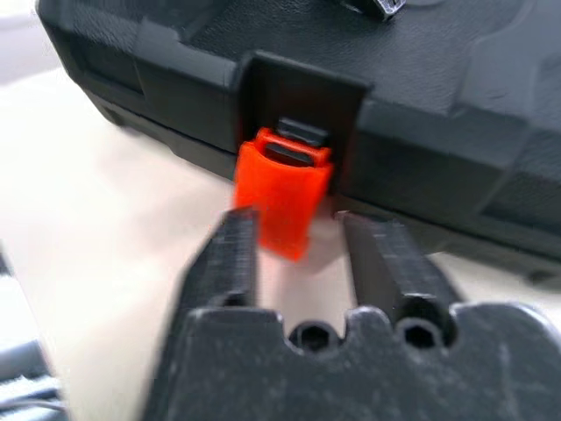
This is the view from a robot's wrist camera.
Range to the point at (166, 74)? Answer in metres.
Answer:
about 0.106 m
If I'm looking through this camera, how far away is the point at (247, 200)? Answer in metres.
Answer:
about 0.114 m
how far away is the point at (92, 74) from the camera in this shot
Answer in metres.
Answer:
about 0.132 m
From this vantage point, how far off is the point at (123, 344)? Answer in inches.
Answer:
about 4.9 in
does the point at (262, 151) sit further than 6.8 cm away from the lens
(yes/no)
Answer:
yes
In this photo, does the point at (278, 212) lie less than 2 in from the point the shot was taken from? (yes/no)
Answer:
no
